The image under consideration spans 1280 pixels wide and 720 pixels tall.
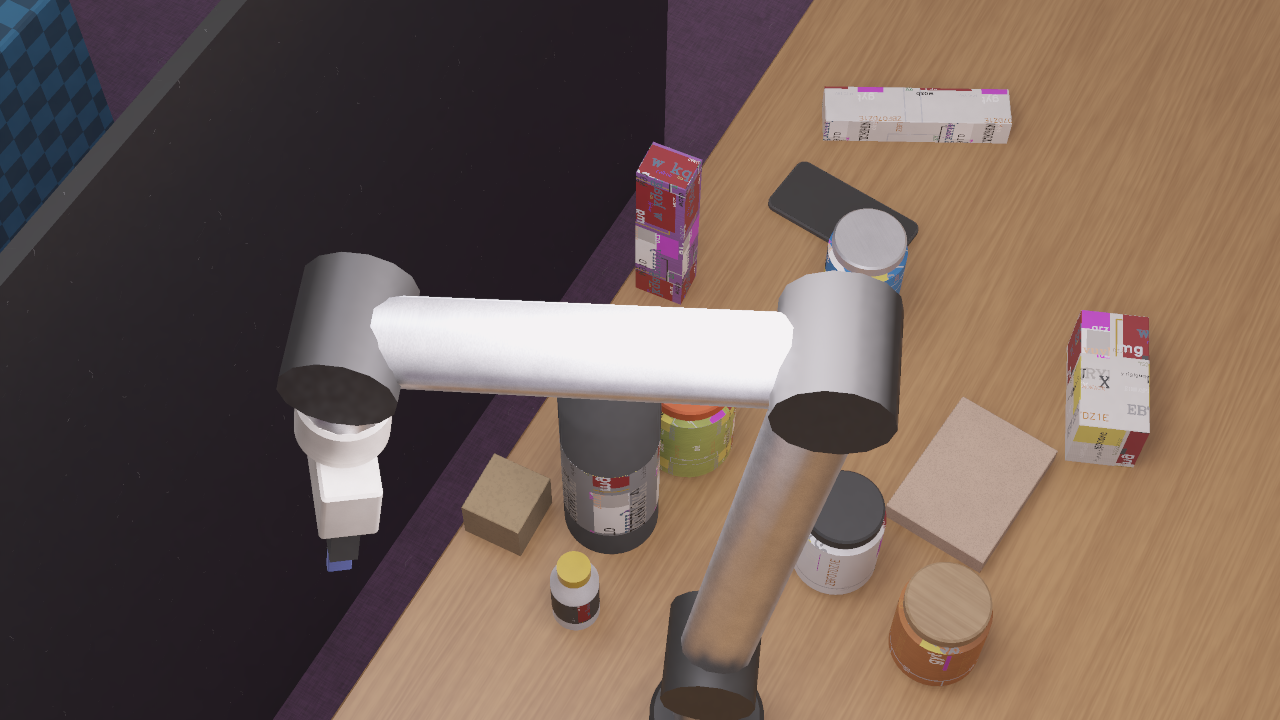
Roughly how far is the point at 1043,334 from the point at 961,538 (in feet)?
0.84

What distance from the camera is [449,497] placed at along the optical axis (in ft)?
9.08

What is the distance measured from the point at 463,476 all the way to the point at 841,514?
1.16m

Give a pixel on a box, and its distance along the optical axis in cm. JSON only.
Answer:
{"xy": [916, 114], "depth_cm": 202.7}

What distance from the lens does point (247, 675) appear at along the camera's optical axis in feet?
8.02

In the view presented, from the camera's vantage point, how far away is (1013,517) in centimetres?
180.7

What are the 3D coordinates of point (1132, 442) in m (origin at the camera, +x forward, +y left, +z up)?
(1.816, -0.457, -0.077)

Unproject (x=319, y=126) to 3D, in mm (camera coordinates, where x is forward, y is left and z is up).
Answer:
(1961, 321, 234)

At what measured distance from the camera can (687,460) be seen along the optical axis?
1.81 m

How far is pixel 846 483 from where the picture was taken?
1726 mm

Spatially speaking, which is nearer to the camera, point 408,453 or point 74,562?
point 74,562

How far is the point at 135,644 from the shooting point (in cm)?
210.4

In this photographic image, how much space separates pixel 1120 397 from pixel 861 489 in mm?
278

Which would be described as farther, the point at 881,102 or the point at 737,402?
the point at 881,102

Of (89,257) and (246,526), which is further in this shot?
(246,526)

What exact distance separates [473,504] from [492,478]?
0.102ft

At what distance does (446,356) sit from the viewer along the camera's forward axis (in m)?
1.19

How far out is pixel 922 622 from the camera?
1.67m
